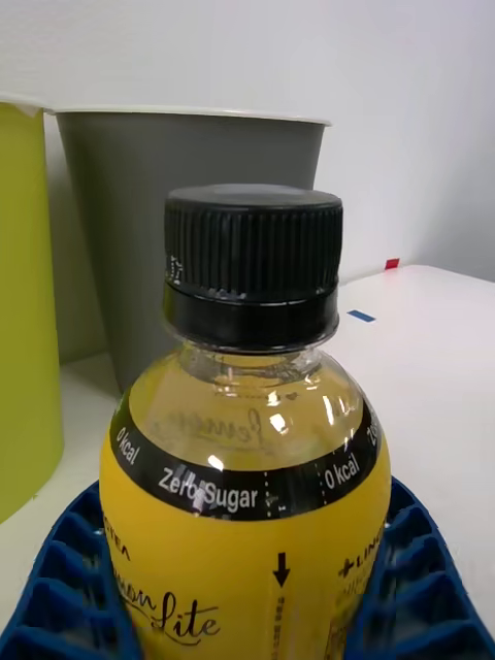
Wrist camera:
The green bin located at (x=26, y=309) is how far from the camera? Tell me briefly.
Roughly 21.9 centimetres.
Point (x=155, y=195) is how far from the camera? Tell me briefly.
Roughly 24.6 centimetres.
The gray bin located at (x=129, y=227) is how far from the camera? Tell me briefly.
Roughly 26.2 centimetres.
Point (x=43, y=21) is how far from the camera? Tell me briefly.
Roughly 30.9 centimetres.
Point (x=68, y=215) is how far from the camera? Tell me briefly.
Roughly 36.5 centimetres.
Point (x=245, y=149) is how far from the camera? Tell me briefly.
Roughly 23.6 centimetres.
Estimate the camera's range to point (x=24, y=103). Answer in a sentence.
It's roughly 18.2 centimetres from the lens.
